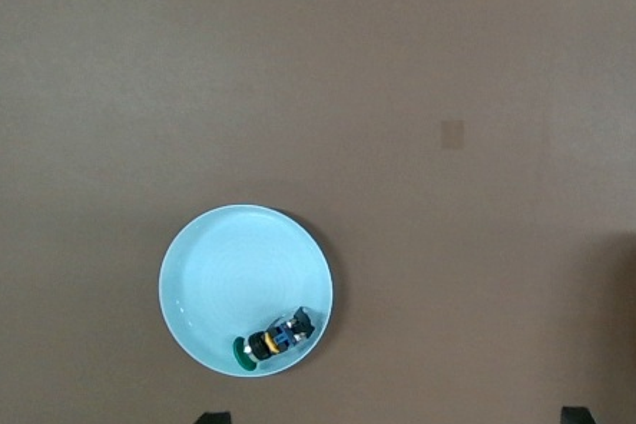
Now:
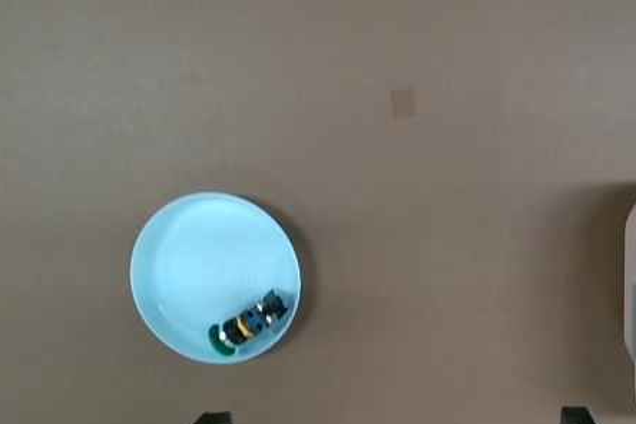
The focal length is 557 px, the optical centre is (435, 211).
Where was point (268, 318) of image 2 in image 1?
[296, 336]
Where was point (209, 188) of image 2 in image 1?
[249, 200]
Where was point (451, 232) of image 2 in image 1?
[487, 267]
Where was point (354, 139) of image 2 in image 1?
[400, 165]
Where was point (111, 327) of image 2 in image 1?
[131, 329]
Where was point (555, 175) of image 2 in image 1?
[594, 220]
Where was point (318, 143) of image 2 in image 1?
[364, 166]
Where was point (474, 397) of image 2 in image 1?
out of view
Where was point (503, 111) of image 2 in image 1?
[550, 152]
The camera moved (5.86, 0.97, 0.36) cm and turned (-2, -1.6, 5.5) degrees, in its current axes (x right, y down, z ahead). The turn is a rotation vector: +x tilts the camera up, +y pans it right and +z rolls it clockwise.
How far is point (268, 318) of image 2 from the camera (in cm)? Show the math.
Match in image 1: (296, 336)
Lens distortion: small
With the camera's turn undone = (296, 336) rotated by (2, 1.6, -5.5) degrees = (325, 327)
Disparity in x = 325 − 268 = 57 px
Pixels from centre = 325 − 435 = -110 px
Depth = (focal length × move right − pixels from centre × move ahead) / disparity = (557 × 5.86 − (-110) × 0.36) / 57 = (3264.02 − (-39.6)) / 57 = 3303.62 / 57 = 58.0 cm
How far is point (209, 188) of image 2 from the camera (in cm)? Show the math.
Match in image 1: (249, 200)
Lens distortion: small
With the camera's turn undone = (249, 200) rotated by (2, 1.6, -5.5) degrees = (265, 198)
Disparity in x = 265 − 209 = 56 px
Pixels from centre = 265 − 435 = -170 px
Depth = (focal length × move right − pixels from centre × move ahead) / disparity = (557 × 5.86 − (-170) × 0.36) / 56 = (3264.02 − (-61.2)) / 56 = 3325.22 / 56 = 59.4 cm
